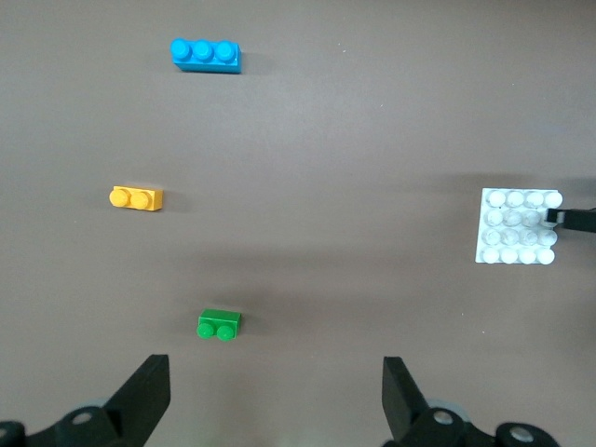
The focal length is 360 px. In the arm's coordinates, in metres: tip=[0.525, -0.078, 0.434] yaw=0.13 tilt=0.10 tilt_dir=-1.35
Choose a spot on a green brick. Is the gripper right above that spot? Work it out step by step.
Green brick: at (222, 323)
Spot straight below the gripper: (292, 214)
Offset right in the picture ~ -0.118 m
Offset up in the picture ~ -0.170 m
Picture right, in the arm's axes = (cos(yaw), sin(yaw)) = (cos(0.13), sin(0.13)) = (0.992, 0.130)
Picture up, in the arm's axes = (-sin(yaw), cos(yaw)) = (-0.130, 0.992)
Move = offset right * picture right + offset up * picture up = -0.118 * (0.992, 0.130) + (-0.170) * (-0.130, 0.992) = (-0.095, -0.184) m
New position = tip + move = (0.525, -0.078) + (-0.095, -0.184) = (0.430, -0.262) m
Length of the move = sqrt((-0.095)**2 + (-0.184)**2) = 0.207 m
Lined up (within 0.02 m)? 0.207 >= 0.02, so no
